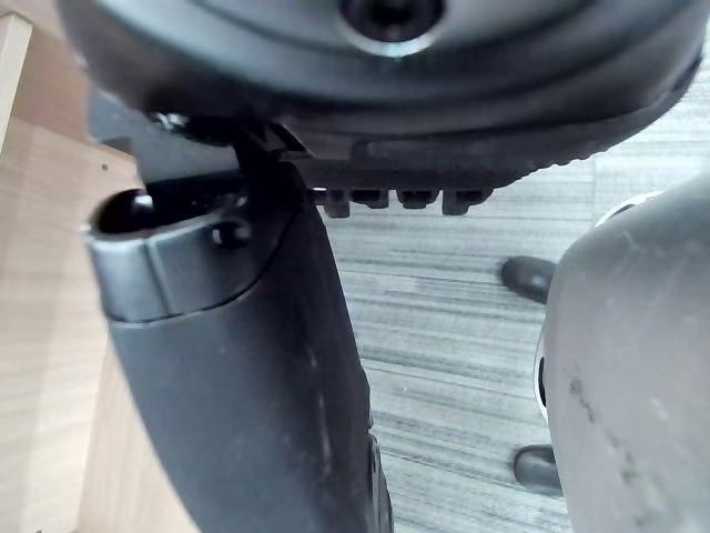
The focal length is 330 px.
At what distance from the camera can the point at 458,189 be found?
8.6 cm

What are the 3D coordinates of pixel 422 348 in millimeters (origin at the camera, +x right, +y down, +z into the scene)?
(99, 126, 557)

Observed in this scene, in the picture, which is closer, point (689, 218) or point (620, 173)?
point (689, 218)

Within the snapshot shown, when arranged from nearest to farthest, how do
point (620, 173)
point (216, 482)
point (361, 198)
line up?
1. point (216, 482)
2. point (361, 198)
3. point (620, 173)

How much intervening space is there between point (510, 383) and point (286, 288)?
53.7cm

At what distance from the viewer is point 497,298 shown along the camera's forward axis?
523mm

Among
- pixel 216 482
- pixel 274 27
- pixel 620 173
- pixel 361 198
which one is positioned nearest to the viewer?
pixel 274 27

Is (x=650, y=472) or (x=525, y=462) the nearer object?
(x=650, y=472)

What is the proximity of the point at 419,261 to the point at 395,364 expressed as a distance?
180 mm

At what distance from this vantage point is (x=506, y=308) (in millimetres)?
518

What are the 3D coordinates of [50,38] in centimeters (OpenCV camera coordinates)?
(-29.9, -22.4, 30.9)

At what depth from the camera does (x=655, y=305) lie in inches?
4.44

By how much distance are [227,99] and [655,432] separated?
0.496 feet

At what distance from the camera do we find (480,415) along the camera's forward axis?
52.0 cm

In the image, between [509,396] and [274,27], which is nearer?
[274,27]

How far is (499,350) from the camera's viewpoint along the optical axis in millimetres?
517

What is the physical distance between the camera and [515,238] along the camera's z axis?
1.709 ft

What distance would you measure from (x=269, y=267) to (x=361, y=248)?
555 mm

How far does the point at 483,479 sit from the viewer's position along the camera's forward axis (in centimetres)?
51.4

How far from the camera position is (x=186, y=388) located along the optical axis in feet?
0.180

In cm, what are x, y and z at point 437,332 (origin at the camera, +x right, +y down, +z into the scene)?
(12.4, 9.9, 55.1)

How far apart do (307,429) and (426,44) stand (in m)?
0.063

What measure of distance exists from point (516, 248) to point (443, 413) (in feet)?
0.939
